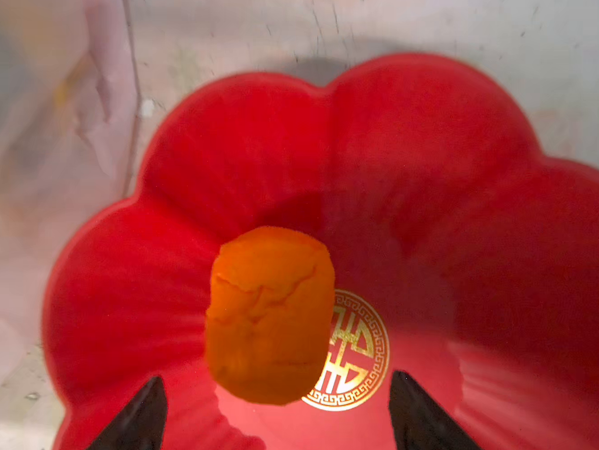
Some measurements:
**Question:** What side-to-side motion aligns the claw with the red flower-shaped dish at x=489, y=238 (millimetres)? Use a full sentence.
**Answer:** The left/right gap between the gripper fingers and the red flower-shaped dish at x=489, y=238 measures 103 mm to the right.

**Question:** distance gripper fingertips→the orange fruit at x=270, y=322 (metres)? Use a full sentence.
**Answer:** The distance separating the orange fruit at x=270, y=322 from the fingertips is 0.02 m.

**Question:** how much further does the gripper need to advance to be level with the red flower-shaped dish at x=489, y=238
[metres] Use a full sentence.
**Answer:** Measured along the approach axis, the fingertips are short of the red flower-shaped dish at x=489, y=238 by 0.06 m.

